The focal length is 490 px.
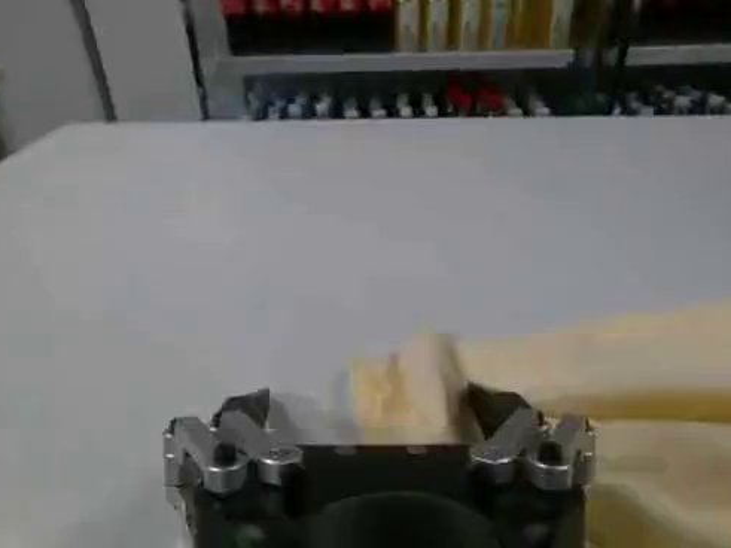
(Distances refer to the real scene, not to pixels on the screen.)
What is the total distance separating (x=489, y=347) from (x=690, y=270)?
171mm

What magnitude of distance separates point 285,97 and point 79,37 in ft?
3.228

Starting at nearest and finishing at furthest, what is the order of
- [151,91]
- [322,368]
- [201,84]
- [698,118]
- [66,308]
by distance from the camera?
1. [322,368]
2. [66,308]
3. [698,118]
4. [201,84]
5. [151,91]

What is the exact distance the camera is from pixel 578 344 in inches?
9.57

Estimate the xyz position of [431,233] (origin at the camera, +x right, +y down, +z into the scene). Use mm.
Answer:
(47, -30, 360)

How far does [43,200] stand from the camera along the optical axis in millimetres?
408

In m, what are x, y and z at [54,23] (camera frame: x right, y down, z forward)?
(-1.159, -0.934, 1.774)

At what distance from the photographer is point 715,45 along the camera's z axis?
3.868ft

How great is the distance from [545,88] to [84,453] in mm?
1473

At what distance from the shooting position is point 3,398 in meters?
0.226

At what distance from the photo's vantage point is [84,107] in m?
1.937

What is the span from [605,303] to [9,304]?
35.5 centimetres

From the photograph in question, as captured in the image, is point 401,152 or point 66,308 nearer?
point 66,308

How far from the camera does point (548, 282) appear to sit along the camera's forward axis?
12.11 inches

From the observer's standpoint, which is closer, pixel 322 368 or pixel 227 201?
pixel 322 368

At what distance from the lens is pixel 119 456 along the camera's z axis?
7.90 inches

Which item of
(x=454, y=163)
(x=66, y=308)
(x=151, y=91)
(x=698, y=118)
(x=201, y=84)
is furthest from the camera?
(x=151, y=91)

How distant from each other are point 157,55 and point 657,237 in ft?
6.460

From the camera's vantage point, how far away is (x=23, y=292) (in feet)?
0.975

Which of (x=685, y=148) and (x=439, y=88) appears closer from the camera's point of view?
(x=685, y=148)

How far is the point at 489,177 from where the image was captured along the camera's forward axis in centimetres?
43.9

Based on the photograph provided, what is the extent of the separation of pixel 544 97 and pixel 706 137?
958 mm

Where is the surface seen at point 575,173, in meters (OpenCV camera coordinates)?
(0.186, -0.089, 0.446)
